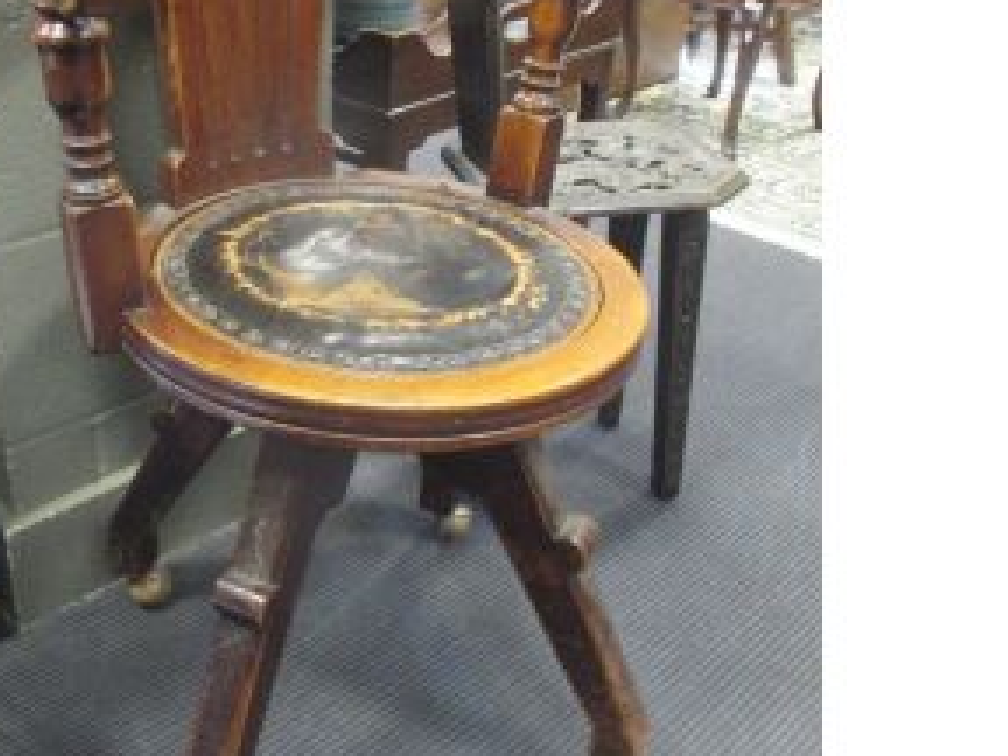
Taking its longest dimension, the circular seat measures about 40.1 cm.
